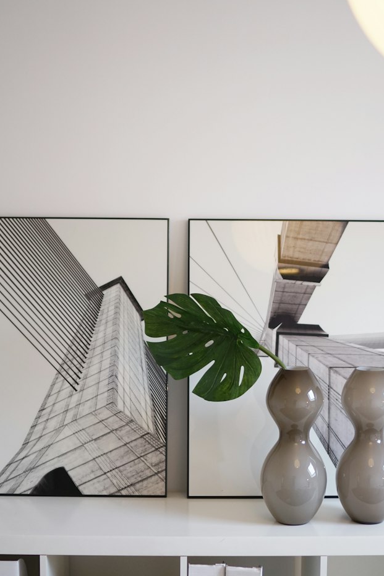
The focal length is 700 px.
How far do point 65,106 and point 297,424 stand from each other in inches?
44.4

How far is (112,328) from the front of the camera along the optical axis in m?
2.06

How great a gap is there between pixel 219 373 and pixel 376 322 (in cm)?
53

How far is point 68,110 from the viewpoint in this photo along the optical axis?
209 cm

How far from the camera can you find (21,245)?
208 cm

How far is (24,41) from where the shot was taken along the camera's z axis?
6.83ft

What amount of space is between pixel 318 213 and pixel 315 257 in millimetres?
132

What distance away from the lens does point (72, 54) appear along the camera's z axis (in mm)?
2082

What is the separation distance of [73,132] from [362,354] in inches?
42.1

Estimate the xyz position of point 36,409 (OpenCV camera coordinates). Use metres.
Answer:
(-0.45, 0.35, 2.06)

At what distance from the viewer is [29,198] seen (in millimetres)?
2096

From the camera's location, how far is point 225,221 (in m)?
2.06

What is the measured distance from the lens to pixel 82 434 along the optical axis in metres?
2.06

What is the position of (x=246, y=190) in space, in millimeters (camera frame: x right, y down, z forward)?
(161, -286, 2082)

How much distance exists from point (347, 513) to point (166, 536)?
49 cm

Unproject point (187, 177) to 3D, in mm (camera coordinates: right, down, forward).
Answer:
(-12, -324, 2085)

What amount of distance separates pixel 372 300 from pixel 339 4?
0.87 m

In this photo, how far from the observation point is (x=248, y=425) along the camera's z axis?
6.73ft
